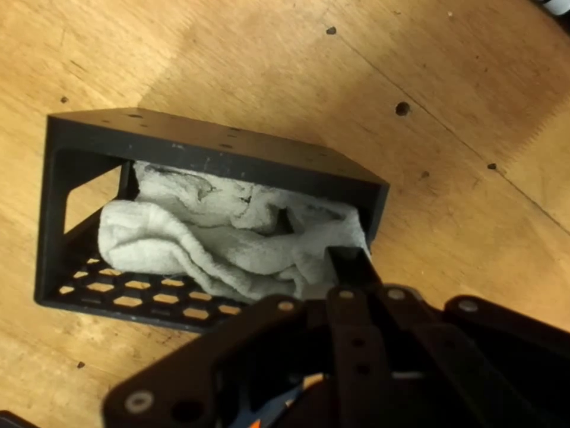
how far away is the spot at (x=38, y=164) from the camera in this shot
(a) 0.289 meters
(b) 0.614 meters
(a)
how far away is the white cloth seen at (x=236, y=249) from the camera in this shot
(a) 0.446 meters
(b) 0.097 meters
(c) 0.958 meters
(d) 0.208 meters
(d)
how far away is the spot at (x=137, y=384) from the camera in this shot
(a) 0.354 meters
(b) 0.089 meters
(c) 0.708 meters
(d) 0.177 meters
(b)
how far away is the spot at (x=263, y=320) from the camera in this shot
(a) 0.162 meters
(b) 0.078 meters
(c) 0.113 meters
(c)
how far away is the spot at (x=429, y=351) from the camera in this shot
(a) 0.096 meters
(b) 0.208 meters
(a)
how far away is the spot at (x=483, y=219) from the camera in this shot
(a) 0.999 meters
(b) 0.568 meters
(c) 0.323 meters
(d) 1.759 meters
(c)
